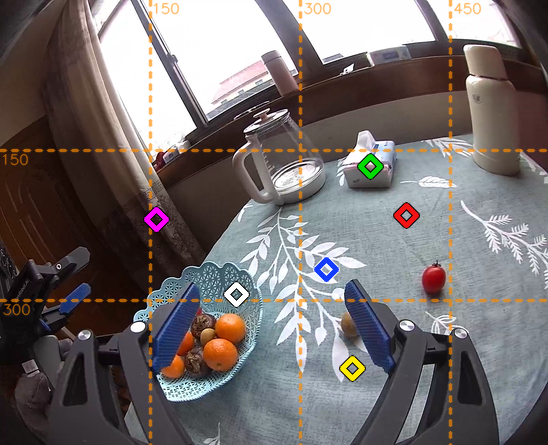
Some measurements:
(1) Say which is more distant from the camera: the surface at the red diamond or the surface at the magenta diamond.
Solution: The surface at the magenta diamond.
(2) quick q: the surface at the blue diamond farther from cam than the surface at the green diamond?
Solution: No.
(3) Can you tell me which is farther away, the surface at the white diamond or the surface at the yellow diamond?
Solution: The surface at the white diamond.
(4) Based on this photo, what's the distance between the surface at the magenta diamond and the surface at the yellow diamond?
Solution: Roughly 102.4cm.
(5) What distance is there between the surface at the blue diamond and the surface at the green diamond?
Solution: Roughly 21.2cm.
